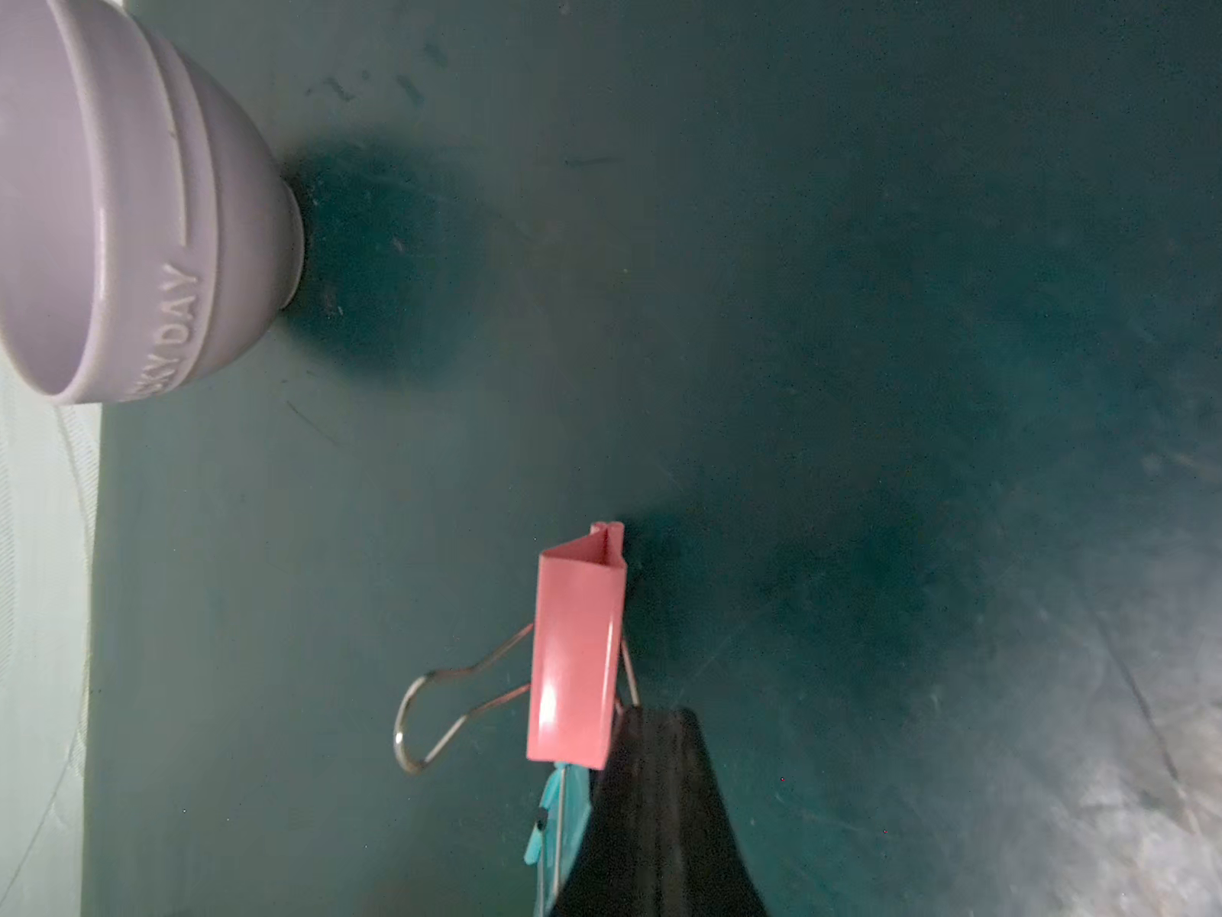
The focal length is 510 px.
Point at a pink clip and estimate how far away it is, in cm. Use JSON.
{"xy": [582, 568], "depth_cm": 9.8}
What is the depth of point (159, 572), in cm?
29.7
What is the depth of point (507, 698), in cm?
16.8
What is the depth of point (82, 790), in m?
0.411
